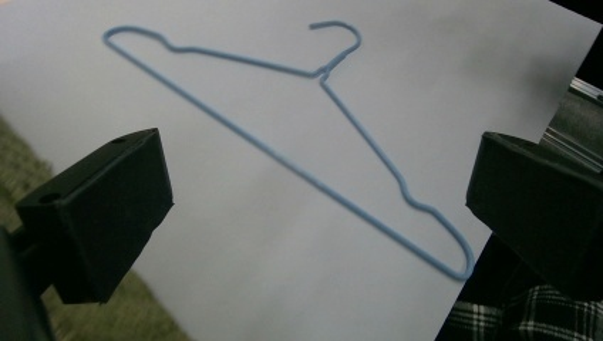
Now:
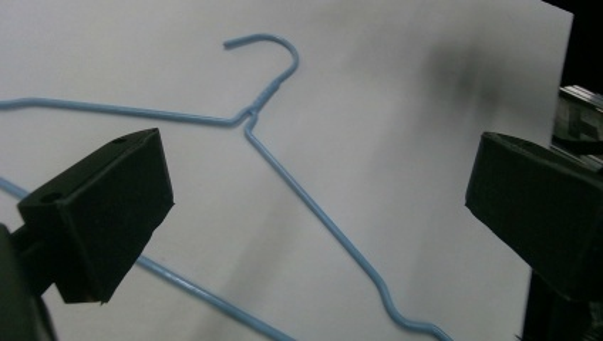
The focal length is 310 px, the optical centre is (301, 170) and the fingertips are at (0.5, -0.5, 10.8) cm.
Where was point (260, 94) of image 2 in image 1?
[333, 59]
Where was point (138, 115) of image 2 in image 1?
[253, 63]
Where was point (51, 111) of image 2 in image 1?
[204, 55]
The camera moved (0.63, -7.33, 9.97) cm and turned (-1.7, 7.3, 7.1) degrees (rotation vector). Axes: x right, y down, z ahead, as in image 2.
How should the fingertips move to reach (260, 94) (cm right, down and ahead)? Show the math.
In image 1: (333, 59)
Lens distortion: small
Corrected for the turn = (333, 59) rotated by (1.7, -7.3, -7.1) degrees = (279, 48)
Disparity in y = 48 - 94 = -46 px
Pixels from centre = 48 - 170 = -122 px
Depth = (focal length * move down - pixels from centre * move ahead) / disparity = (310 * (-7.33) - (-122) * 9.97) / (-46) = (-2272.3 - (-1216.34)) / (-46) = -1055.96 / (-46) = 23.0 cm
Right of the camera = (x - centre x) * depth / focal length = (260 - 301) * 23.0 / 310 = -3.0 cm
Down from the camera = (y - centre y) * depth / focal length = (94 - 170) * 23.0 / 310 = -5.6 cm
Offset = (right, down, depth) - fingertips = (-3.0, -5.6, 23.0) - (0.5, -0.5, 10.8) = (-3.5, -5.1, 12.2) cm
Between the fingers? no
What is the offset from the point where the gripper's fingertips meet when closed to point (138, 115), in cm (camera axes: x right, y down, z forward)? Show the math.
In image 1: (253, 63)
Lens distortion: small
Corrected for the turn = (253, 63) rotated by (1.7, -7.3, -7.1) degrees = (197, 59)
Disparity in x = 197 - 138 = 59 px
Pixels from centre = 197 - 301 = -104 px
Depth = (focal length * move right - pixels from centre * move ahead) / disparity = (310 * 0.63 - (-104) * 9.97) / 59 = (195.3 - (-1036.88)) / 59 = 1232.18 / 59 = 20.9 cm
Right of the camera = (x - centre x) * depth / focal length = (138 - 301) * 20.9 / 310 = -11.0 cm
Down from the camera = (y - centre y) * depth / focal length = (115 - 170) * 20.9 / 310 = -3.7 cm
Offset = (right, down, depth) - fingertips = (-11.0, -3.7, 20.9) - (0.5, -0.5, 10.8) = (-11.5, -3.2, 10.1) cm
Between the fingers? no
